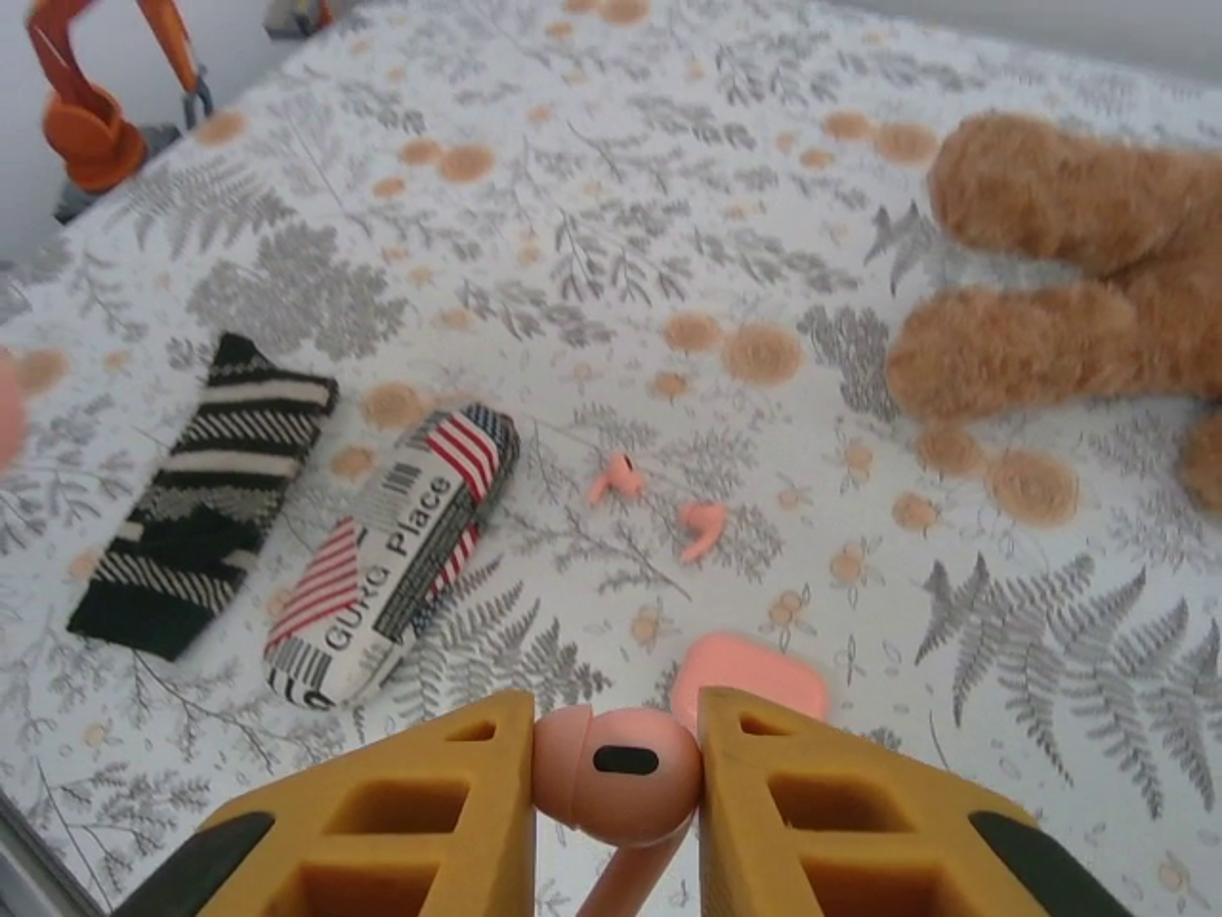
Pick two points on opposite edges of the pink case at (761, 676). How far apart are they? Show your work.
Actual span ≈ 5.9 cm
Edges: (672, 687), (816, 670)
Span in pixels = √((816 − 672)² + (687 − 670)²) = 145 px
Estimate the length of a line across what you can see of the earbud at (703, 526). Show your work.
Actual span ≈ 2.4 cm
Edges: (703, 503), (703, 554)
Span in pixels = 554 − 503 = 51 px
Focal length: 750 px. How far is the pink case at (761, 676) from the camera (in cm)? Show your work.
Depth = focal length × actual span ÷ span in pixels = 750 × 5.9 ÷ 145 = 30.5 cm
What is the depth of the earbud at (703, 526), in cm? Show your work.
Depth = focal length × actual span ÷ span in pixels = 750 × 2.4 ÷ 51 = 35.3 cm
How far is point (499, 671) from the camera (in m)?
0.336
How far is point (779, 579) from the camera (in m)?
0.343
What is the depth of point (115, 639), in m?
0.361
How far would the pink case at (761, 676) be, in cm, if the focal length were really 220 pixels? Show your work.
Depth = focal length × actual span ÷ span in pixels = 220 × 5.9 ÷ 145 = 9.0 cm
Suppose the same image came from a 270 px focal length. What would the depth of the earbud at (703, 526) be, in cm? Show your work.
Depth = focal length × actual span ÷ span in pixels = 270 × 2.4 ÷ 51 = 12.7 cm
